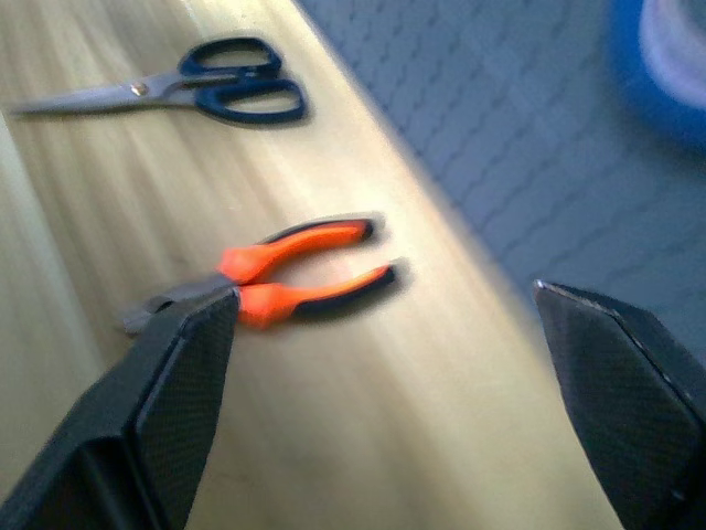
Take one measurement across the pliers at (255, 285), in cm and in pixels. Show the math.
Real span ≈ 4.3 cm
Endpoints: (242, 247), (269, 325)
Span in pixels = √((269 - 242)² + (325 - 247)²) = 83 px
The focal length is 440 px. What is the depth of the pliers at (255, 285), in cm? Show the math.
Depth = focal length × real span / span in pixels = 440 × 4.3 / 83 = 22.8 cm
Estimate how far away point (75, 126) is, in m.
0.252
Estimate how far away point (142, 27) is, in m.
0.313
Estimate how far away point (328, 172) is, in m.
0.298
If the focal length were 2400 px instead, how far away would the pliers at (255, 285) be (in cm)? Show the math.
Depth = focal length × real span / span in pixels = 2400 × 4.3 / 83 = 124.3 cm
